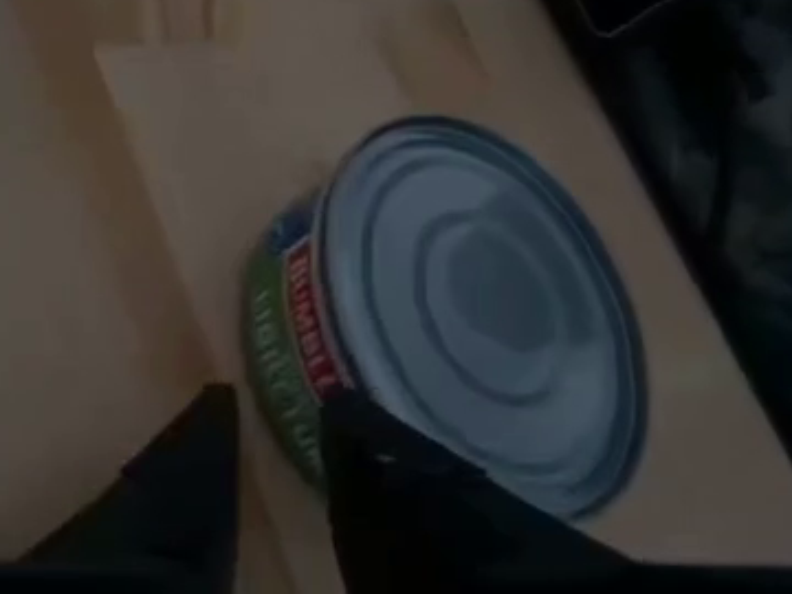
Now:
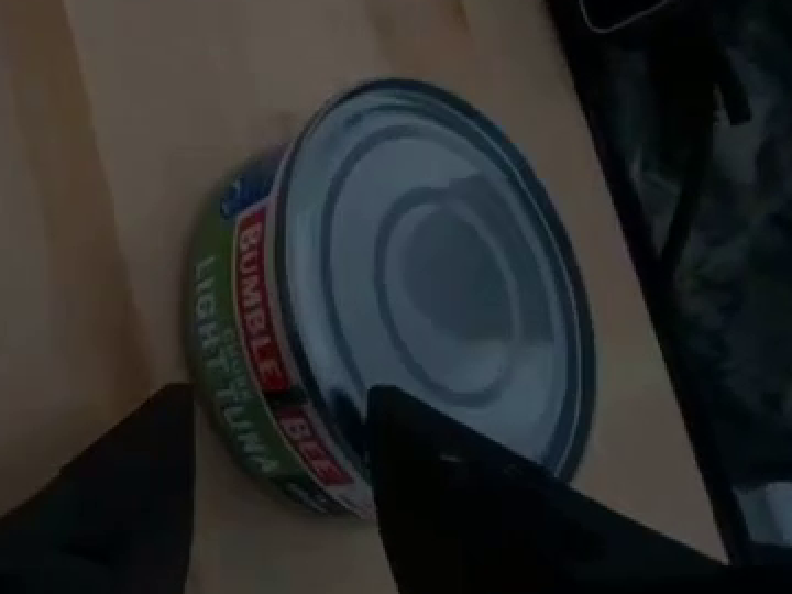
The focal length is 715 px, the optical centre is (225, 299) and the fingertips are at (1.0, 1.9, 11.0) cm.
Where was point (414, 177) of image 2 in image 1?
[443, 201]
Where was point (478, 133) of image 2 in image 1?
[499, 154]
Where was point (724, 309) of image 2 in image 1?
[791, 277]
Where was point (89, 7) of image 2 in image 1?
[132, 93]
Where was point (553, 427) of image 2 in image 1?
[610, 420]
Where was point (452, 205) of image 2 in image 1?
[483, 223]
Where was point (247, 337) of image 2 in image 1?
[304, 359]
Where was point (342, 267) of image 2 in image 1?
[384, 289]
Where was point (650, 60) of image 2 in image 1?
[659, 53]
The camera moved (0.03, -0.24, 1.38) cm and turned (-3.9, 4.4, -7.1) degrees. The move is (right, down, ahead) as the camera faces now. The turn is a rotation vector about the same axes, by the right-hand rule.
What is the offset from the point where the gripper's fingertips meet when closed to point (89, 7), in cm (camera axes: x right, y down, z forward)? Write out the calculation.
In image 1: (132, 93)
Lens distortion: small, but the parallax is too slight for a reliable depth
Estimated depth ≈ 13.9 cm
Right of the camera = (x - centre x) · depth / focal length = (89 - 225) · 13.9 / 715 = -2.6 cm
Down from the camera = (y - centre y) · depth / focal length = (7 - 299) · 13.9 / 715 = -5.7 cm
Offset = (right, down, depth) - fingertips = (-2.6, -5.7, 13.9) - (1.0, 1.9, 11.0) = (-3.6, -7.6, 2.9) cm
Is that point where the fingertips would close? no
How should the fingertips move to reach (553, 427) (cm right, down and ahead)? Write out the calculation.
In image 1: (610, 420)
Lens distortion: small
With the camera's turn undone = (610, 420) rotated by (3.9, -4.4, 7.1) degrees = (524, 408)
Parallax in x = 524 - 553 = -29 px
Pixels from centre = 524 - 225 = 299 px
Depth = (focal length · move right - pixels from centre · move ahead) / parallax = (715 · 0.03 - 299 · 1.38) / (-29) = (21.45 - 412.62) / (-29) = -391.17 / (-29) = 13.5 cm
Right of the camera = (x - centre x) · depth / focal length = (553 - 225) · 13.5 / 715 = 6.2 cm
Down from the camera = (y - centre y) · depth / focal length = (427 - 299) · 13.5 / 715 = 2.4 cm
Offset = (right, down, depth) - fingertips = (6.2, 2.4, 13.5) - (1.0, 1.9, 11.0) = (5.2, 0.5, 2.5) cm
Is that point where the fingertips would close? no
